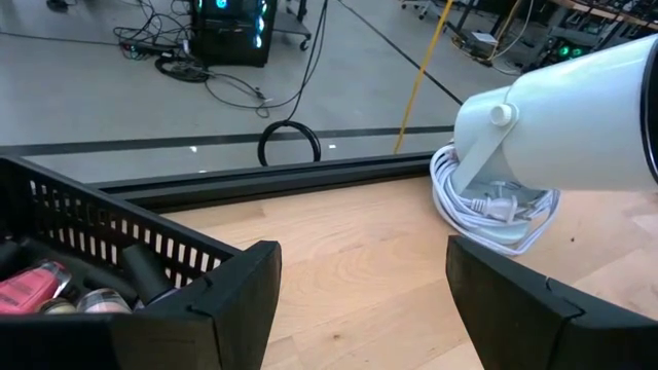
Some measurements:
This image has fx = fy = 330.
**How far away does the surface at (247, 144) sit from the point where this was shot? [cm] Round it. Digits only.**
162

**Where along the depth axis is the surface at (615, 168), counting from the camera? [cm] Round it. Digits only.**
22

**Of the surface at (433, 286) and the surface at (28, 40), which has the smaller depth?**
surface at (433, 286)

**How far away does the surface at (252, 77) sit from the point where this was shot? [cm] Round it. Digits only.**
210

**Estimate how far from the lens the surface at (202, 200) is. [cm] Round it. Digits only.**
25

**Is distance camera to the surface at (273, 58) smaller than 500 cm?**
yes

